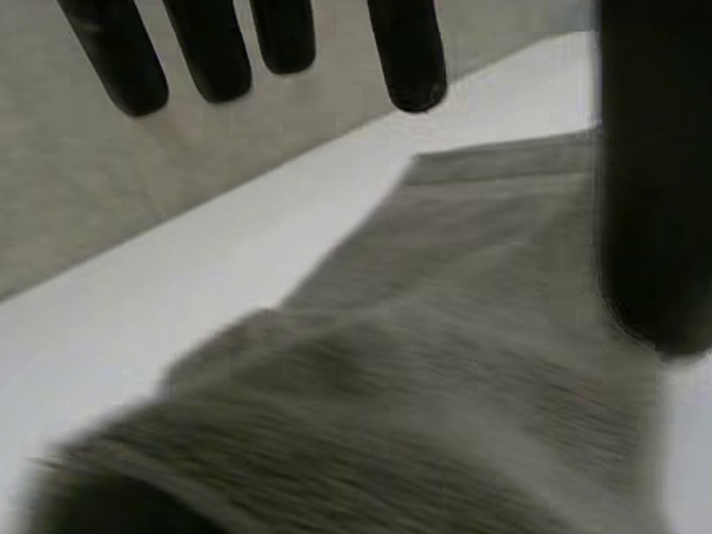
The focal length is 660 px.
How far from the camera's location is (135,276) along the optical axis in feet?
1.951

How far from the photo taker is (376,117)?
83.5 centimetres

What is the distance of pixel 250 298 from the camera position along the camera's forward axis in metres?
0.472

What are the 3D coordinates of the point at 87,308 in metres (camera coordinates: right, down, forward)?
(-0.224, 0.034, 0.561)

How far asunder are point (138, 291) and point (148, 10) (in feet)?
0.970

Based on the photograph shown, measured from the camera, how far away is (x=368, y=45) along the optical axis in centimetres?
80.6

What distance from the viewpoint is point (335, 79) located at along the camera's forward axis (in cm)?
79.0

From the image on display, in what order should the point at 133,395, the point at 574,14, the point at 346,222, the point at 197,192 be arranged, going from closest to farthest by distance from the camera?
1. the point at 133,395
2. the point at 346,222
3. the point at 197,192
4. the point at 574,14

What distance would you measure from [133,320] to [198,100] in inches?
11.48

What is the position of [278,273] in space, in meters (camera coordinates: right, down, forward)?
(-0.057, 0.004, 0.494)

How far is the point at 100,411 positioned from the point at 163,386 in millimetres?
40

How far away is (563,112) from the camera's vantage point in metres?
0.614

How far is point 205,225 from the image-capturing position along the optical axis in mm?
662

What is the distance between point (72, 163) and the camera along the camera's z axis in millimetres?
649

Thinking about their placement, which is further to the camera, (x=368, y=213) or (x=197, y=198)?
(x=197, y=198)

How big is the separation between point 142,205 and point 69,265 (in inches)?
3.65

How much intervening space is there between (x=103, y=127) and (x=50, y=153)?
0.056 meters

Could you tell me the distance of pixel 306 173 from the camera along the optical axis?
2.315ft

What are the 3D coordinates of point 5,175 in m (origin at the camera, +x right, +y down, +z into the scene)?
(-0.327, -0.086, 0.620)

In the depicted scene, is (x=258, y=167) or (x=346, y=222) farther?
(x=258, y=167)

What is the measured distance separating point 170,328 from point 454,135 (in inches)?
13.68

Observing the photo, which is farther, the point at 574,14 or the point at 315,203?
the point at 574,14

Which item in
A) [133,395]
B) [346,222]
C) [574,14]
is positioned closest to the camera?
[133,395]
